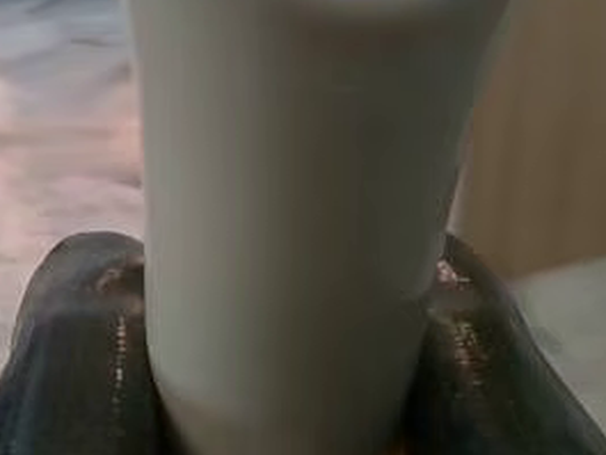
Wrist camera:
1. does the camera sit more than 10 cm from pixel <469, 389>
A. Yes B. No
B.
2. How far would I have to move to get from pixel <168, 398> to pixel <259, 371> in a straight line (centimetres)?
0.9 cm
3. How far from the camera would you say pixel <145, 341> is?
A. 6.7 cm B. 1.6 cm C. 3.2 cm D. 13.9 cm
A.
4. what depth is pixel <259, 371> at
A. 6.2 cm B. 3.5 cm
A.
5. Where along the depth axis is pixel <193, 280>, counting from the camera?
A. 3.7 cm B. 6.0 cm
B.
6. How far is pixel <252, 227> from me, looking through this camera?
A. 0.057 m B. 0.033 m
A.
